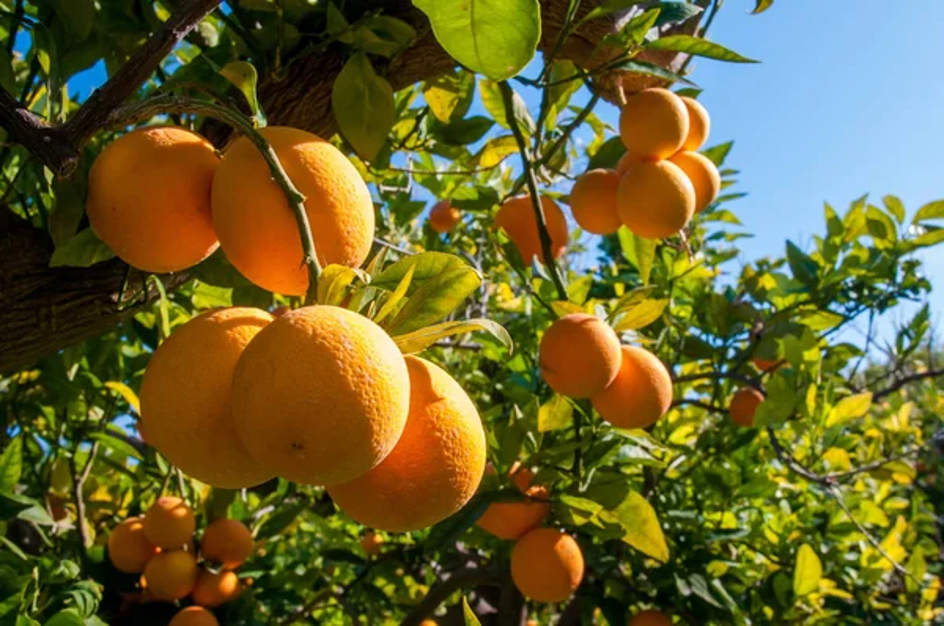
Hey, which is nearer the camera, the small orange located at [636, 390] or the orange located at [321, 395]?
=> orange
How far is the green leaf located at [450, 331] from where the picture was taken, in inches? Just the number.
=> 18.6
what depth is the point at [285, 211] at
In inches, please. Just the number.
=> 17.8
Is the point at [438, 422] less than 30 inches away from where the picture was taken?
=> Yes.
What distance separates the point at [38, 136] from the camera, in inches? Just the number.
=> 17.8
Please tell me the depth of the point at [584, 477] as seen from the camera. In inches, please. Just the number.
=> 35.6
